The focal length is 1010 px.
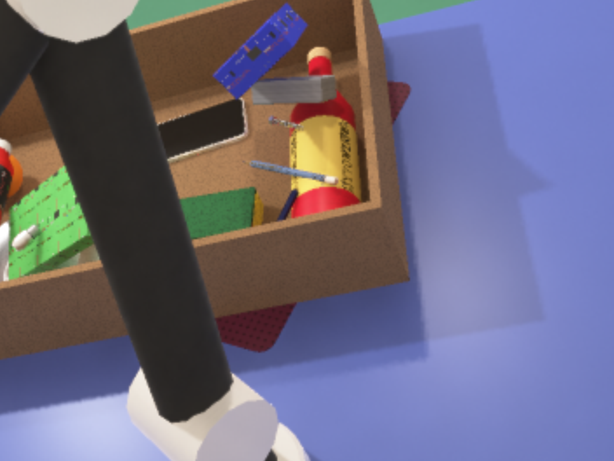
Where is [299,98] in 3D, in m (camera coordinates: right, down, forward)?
(-0.009, -0.148, 1.133)

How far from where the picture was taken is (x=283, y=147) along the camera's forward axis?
4.076 ft

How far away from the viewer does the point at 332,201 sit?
3.474 ft

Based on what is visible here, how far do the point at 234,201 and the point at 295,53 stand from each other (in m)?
0.268

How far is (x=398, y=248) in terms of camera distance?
102.9 cm

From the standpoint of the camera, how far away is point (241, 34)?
1.298 meters

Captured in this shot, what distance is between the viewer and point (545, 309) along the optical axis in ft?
3.256

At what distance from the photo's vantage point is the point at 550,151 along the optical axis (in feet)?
3.663

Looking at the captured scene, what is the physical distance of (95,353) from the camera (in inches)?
44.27

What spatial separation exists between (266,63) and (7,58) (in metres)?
0.525

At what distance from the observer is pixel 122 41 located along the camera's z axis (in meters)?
0.606

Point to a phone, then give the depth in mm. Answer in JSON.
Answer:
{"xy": [204, 130], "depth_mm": 1296}

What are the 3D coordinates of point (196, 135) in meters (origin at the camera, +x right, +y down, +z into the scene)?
(-0.142, -0.123, 1.295)

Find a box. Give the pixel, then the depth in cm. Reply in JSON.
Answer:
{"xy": [53, 224], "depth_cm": 112.8}
